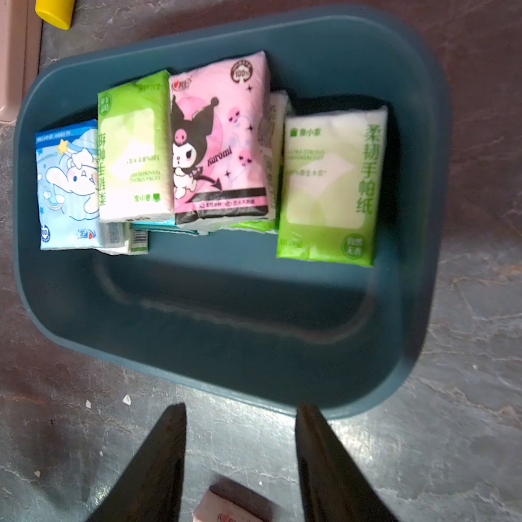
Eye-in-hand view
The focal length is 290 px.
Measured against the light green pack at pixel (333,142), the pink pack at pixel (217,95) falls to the left in the image.
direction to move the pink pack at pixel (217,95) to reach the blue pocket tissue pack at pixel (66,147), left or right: left
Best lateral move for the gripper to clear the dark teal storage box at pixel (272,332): left.
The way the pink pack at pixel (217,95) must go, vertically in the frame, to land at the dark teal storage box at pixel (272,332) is down.
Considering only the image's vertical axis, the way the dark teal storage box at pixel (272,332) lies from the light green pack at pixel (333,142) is down.
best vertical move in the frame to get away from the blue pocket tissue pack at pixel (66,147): down
